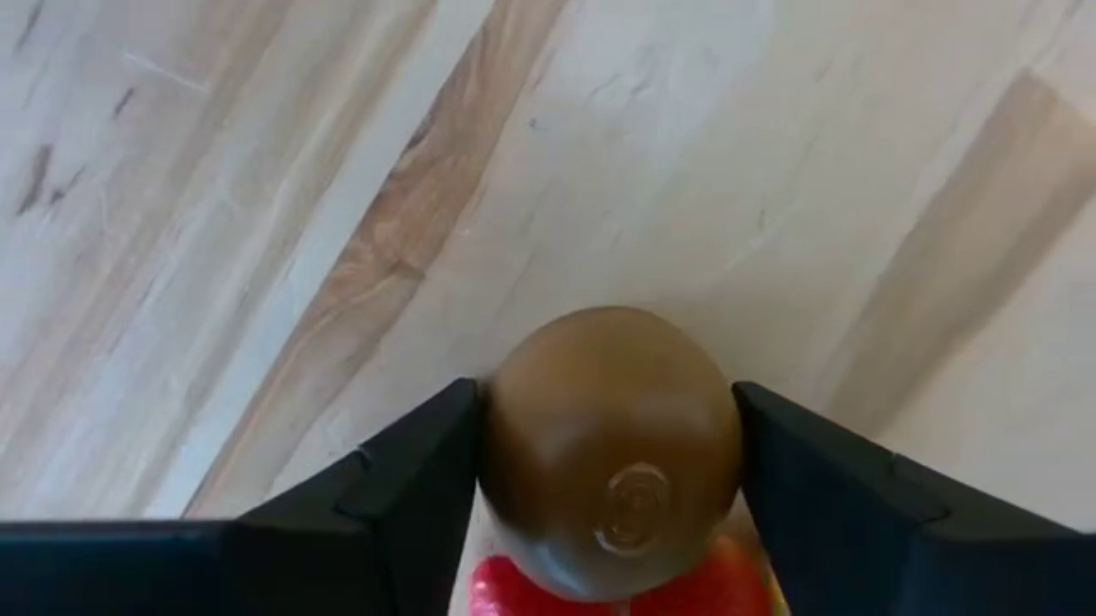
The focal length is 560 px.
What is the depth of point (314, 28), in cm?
9.6
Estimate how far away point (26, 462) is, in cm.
10.0
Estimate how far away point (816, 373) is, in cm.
11.6
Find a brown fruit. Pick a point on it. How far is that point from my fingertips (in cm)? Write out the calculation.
Where the fingertips would meet: pixel (603, 408), depth: about 11.0 cm
Brown fruit: pixel (610, 447), depth: about 8.4 cm
Forward = object depth - fingertip depth = 8.4 - 11.0 = -2.6 cm
Right of the fingertips: about -0.1 cm
Down from the fingertips: about 0.1 cm
Total distance = sqrt(forward^2 + right^2 + down^2) = sqrt((-2.6)^2 + (-0.1)^2 + 0.1^2) = 2.6 cm
